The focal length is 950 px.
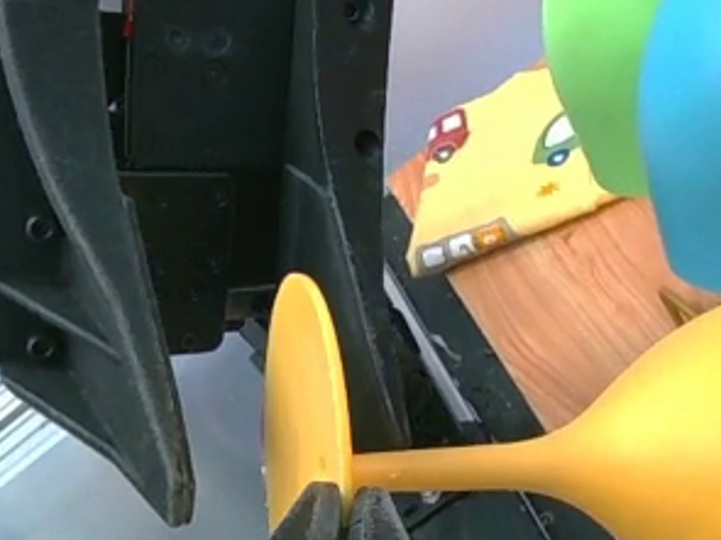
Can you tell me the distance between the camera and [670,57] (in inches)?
11.75

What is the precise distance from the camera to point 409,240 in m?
0.796

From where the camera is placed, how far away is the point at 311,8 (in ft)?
0.756

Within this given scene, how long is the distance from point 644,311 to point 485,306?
0.126m

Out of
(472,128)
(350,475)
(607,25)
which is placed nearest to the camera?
(350,475)

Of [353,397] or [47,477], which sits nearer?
[353,397]

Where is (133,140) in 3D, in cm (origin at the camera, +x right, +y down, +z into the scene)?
(-5.3, -3.0, 23.1)

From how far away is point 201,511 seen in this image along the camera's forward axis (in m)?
0.718

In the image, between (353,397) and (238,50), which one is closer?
(353,397)

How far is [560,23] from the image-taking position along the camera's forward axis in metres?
0.370

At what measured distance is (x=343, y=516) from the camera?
0.426 feet

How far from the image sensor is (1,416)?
1004mm

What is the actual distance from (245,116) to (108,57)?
0.035 meters

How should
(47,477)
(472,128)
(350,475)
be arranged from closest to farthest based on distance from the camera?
(350,475), (472,128), (47,477)

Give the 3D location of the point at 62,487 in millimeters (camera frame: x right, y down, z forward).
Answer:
(-270, 197, 851)

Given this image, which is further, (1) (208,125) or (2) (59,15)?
(1) (208,125)

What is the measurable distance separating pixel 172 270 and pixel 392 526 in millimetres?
140

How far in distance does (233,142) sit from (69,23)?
52 mm

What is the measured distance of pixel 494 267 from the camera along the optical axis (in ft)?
2.311

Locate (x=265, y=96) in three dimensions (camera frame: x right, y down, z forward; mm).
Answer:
(-23, -42, 242)

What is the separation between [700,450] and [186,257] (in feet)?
0.444

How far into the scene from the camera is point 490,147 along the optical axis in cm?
77.6

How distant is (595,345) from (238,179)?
402mm
